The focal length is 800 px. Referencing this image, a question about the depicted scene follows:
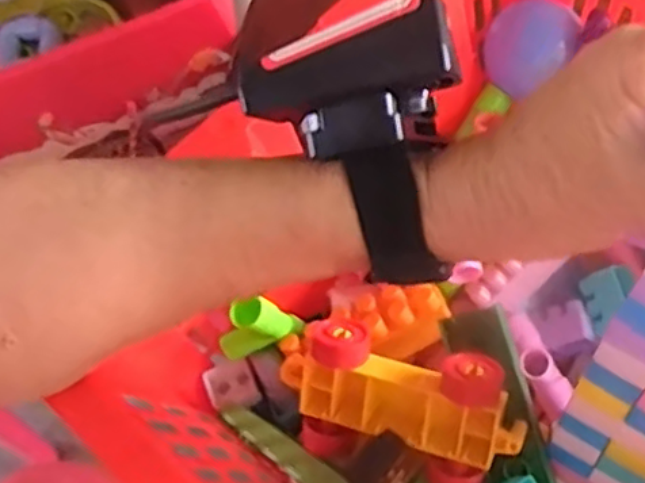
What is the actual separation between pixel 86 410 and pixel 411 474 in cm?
16.2

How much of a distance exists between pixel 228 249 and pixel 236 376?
0.186 metres

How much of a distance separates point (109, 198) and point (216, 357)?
7.10 inches

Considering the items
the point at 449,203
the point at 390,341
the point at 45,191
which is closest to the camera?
the point at 449,203

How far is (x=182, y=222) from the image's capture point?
0.883 feet

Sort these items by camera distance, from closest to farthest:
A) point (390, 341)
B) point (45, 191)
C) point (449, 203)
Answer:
1. point (449, 203)
2. point (45, 191)
3. point (390, 341)

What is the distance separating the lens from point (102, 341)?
0.285 m

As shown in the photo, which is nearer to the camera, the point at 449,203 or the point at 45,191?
the point at 449,203

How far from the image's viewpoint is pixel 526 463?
1.217 feet

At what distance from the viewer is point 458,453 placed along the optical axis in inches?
14.37

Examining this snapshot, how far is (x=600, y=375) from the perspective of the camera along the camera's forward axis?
31.2 cm

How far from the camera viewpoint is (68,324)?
27.3cm

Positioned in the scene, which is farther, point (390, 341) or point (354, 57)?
point (390, 341)

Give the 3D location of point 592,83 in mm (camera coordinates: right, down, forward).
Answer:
(79, -46, 226)

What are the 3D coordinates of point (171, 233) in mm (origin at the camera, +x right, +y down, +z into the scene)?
(-48, -3, 270)

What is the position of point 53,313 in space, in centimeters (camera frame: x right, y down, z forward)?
(-8.5, 2.3, 27.0)

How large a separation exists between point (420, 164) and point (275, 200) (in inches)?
1.92

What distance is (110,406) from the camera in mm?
309

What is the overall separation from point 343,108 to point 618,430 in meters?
0.186

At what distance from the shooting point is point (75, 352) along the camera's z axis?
0.929ft

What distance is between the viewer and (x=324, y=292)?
44.6 centimetres

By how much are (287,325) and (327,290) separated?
40 millimetres
